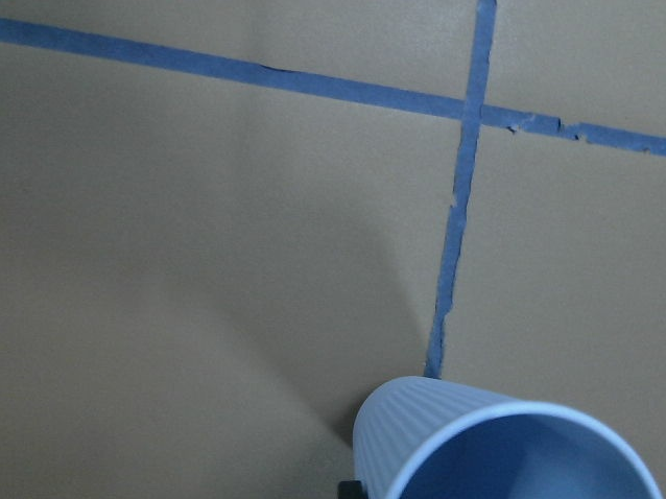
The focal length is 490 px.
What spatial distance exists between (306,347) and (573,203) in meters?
0.155

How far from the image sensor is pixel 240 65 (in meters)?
0.222

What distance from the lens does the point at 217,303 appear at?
22.7cm

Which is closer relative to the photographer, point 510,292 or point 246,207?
point 246,207

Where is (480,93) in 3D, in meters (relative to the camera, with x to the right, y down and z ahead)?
(0.073, -0.077, 0.240)

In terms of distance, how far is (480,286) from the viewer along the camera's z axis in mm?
246

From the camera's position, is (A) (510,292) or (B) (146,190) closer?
(B) (146,190)

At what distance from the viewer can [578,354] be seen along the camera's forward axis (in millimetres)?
256

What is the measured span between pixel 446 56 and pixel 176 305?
0.573 feet

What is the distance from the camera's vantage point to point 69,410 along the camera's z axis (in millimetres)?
220

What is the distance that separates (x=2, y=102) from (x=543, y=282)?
0.267m

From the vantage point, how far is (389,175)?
0.772 ft

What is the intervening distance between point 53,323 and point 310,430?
0.129 m

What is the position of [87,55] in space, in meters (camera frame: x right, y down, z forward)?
(-0.108, -0.085, 0.212)

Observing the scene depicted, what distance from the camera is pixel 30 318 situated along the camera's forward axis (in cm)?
21.5

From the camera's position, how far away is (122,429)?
0.224 metres

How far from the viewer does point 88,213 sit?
21.7cm

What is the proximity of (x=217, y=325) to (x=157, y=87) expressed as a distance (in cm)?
11.1

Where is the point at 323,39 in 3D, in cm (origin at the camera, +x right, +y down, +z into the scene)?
(-0.5, -9.8, 22.7)

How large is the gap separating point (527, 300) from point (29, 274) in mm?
237

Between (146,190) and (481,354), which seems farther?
(481,354)
